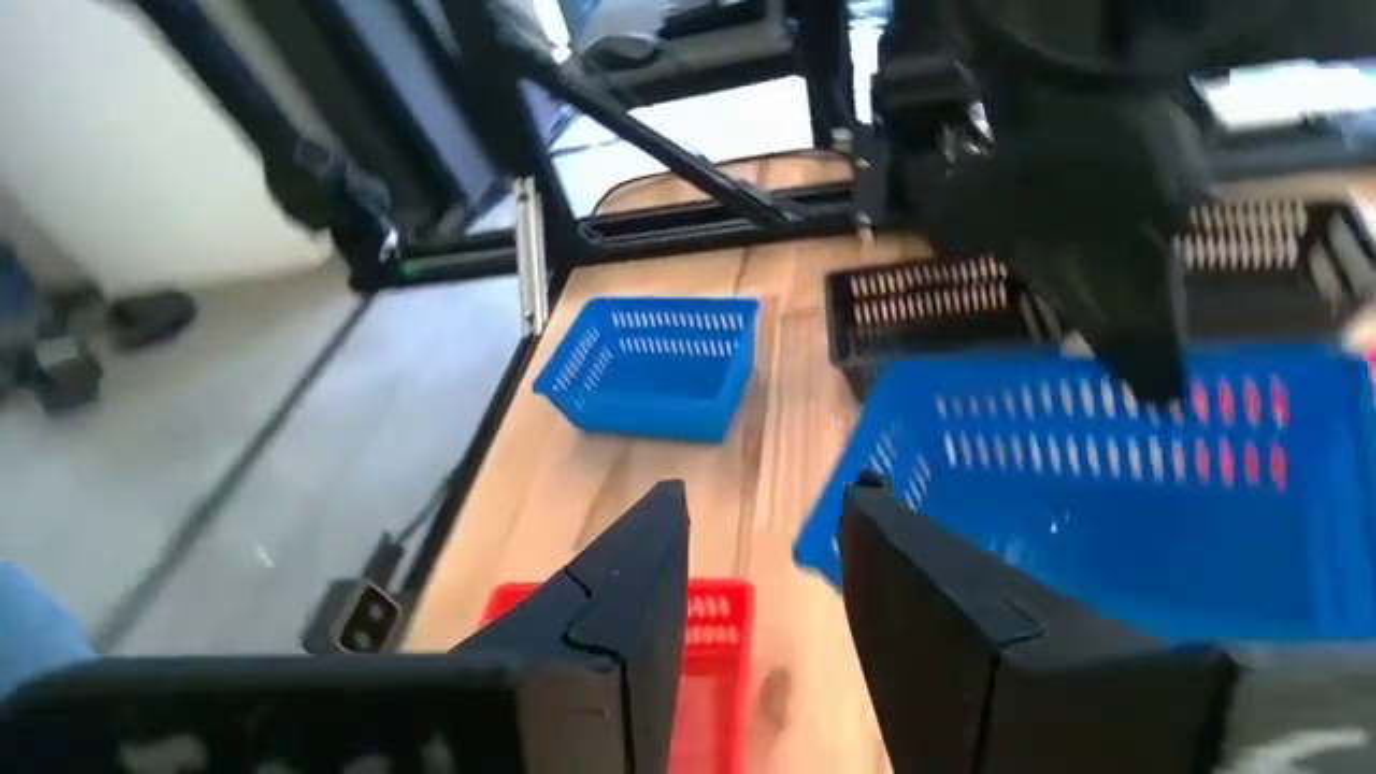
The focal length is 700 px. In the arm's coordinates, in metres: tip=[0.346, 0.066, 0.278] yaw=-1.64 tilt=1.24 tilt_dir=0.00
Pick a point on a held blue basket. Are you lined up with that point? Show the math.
Held blue basket: pixel (1119, 506)
Where the gripper would land if lowered vertically: below the image
Error right in the image: about 0.173 m
Error up in the image: about 0.183 m
Image right, in the arm's axes = (cos(yaw), sin(yaw)) = (cos(-1.64), sin(-1.64)) = (-0.069, -0.998)
Image up, in the arm's axes = (-sin(yaw), cos(yaw)) = (0.998, -0.069)
Move = error right * image right + error up * image up = 0.173 * (-0.069, -0.998) + 0.183 * (0.998, -0.069) = (0.171, -0.185) m
New position = tip + move = (0.346, 0.066) + (0.171, -0.185) = (0.517, -0.119) m
Distance to move = sqrt(0.171^2 + (-0.185)^2) = 0.252 m
Lined up (within 0.02 m)? 0.252 >= 0.02, so no
